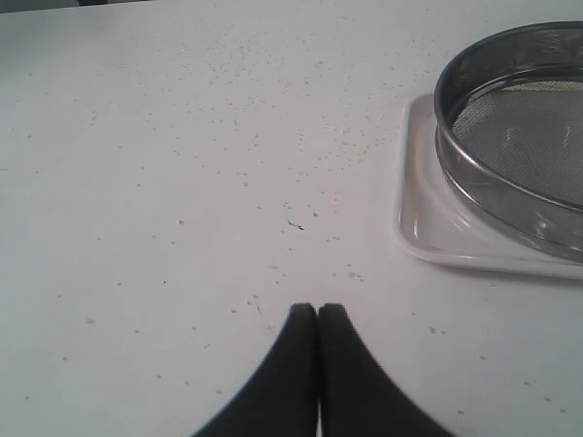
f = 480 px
Lining up the fingers on the sieve at x=528, y=101 means moving them 18 cm to the right and 2 cm up.
For the fingertips to be even with the sieve at x=528, y=101, the arm must advance 30 cm.
